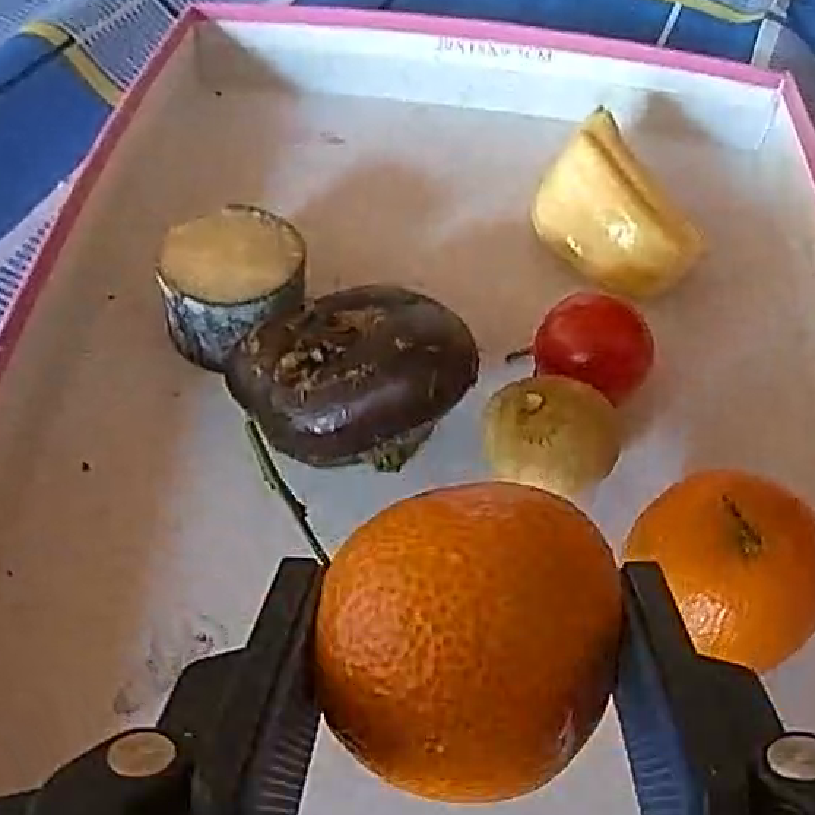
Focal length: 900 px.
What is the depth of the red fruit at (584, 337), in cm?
19.8
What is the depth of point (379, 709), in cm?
9.6
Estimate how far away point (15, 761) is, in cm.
14.2
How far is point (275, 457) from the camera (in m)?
0.190
